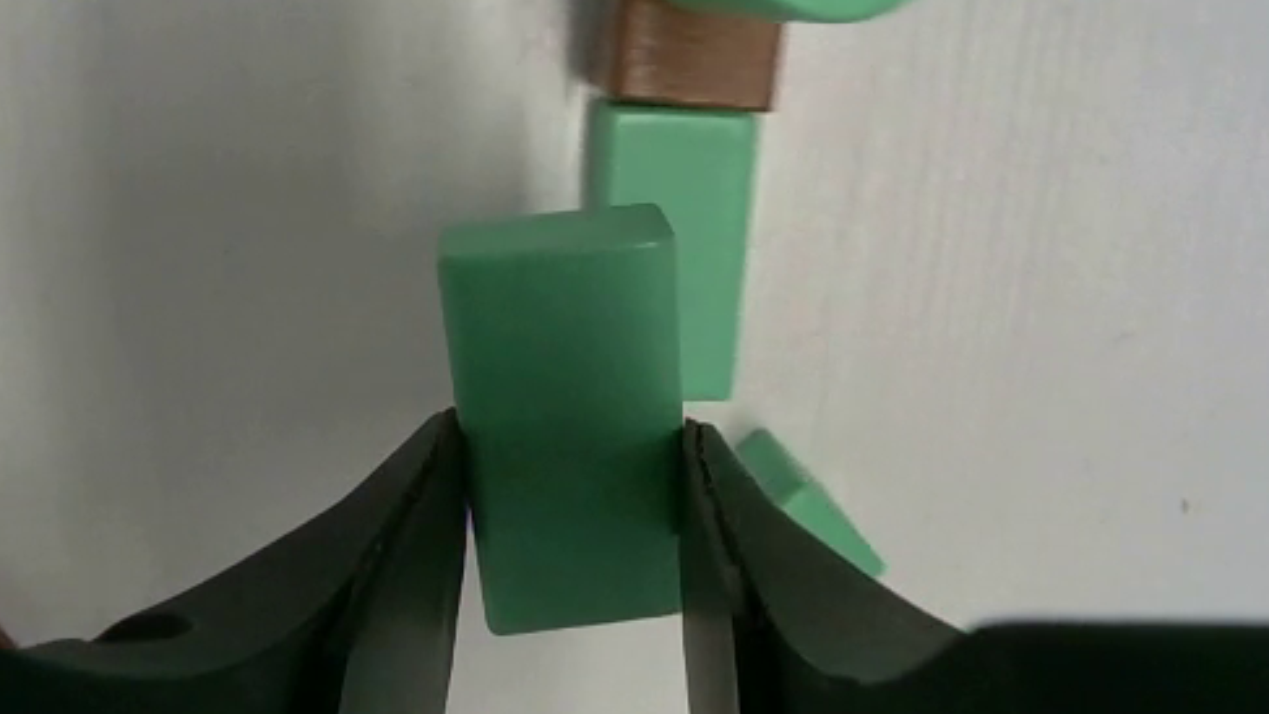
What is the length of the green block seen at [558, 303] at its widest or tallest, whichever is longer? I need it in centimetres.
Answer: My estimate is 5.9cm.
How far should the jaws open to grab the green block seen at [558, 303]? I need it in centimetres.
Answer: The green block seen at [558, 303]: about 2.9cm.
Quick check: how far is the reddish-brown block seen at [668, 56] from the green block seen at [558, 303]? I need it in centimetres.
Answer: It's about 6.2cm.
Looking at this photo, what's the depth of the reddish-brown block seen at [668, 56]? I need it in centimetres.
Answer: Depth: 17.2cm.
